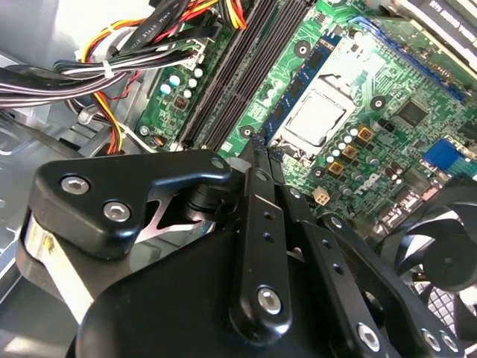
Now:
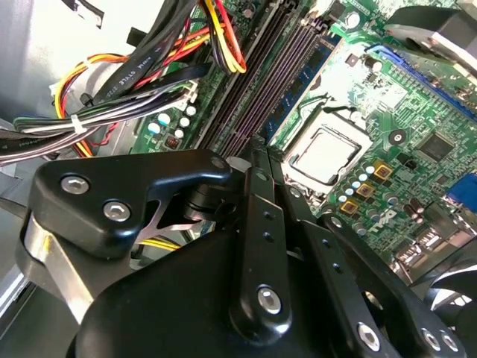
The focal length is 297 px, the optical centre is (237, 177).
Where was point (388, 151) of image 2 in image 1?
[370, 115]
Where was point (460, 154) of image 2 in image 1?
[434, 120]
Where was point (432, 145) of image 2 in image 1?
[408, 111]
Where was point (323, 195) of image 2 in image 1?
[313, 156]
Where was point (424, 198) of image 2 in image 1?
[403, 162]
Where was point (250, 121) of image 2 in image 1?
[249, 84]
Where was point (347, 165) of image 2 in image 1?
[334, 127]
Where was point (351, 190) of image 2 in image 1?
[337, 151]
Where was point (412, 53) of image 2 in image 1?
[384, 19]
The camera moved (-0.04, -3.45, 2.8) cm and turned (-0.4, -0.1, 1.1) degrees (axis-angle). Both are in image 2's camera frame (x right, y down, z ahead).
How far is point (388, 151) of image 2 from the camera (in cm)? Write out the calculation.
Same point in image 1: (370, 115)
Lens distortion: small
With the camera's turn undone = (370, 115) rotated by (0.4, 0.1, -1.1) degrees = (370, 110)
Parallax in y = 110 - 151 = -41 px
Pixels from centre = 110 - 177 = -67 px
Depth = (focal length * move down - pixels from centre * move ahead) / parallax = (297 * (-3.45) - (-67) * 2.8) / (-41) = (-1024.65 - (-187.6)) / (-41) = -837.05 / (-41) = 20.4 cm
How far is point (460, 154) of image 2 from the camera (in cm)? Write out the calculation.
Same point in image 1: (434, 120)
Lens distortion: small
With the camera's turn undone = (434, 120) rotated by (0.4, 0.1, -1.1) degrees = (434, 114)
Parallax in y = 114 - 154 = -40 px
Pixels from centre = 114 - 177 = -63 px
Depth = (focal length * move down - pixels from centre * move ahead) / parallax = (297 * (-3.45) - (-63) * 2.8) / (-40) = (-1024.65 - (-176.4)) / (-40) = -848.25 / (-40) = 21.2 cm
